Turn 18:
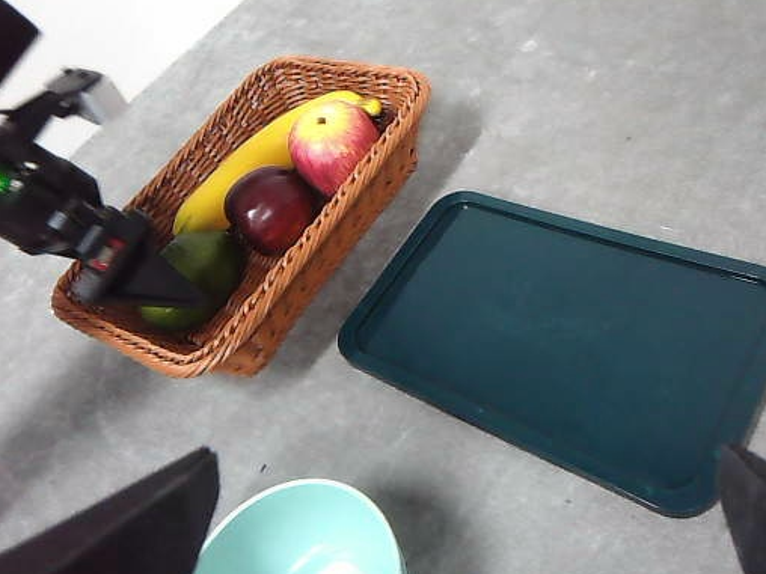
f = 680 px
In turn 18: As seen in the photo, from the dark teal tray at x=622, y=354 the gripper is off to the left.
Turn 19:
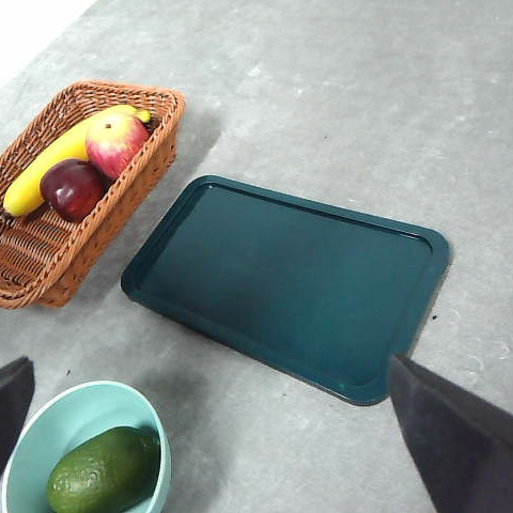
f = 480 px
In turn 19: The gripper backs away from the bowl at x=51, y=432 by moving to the right.
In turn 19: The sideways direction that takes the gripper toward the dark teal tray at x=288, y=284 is right.
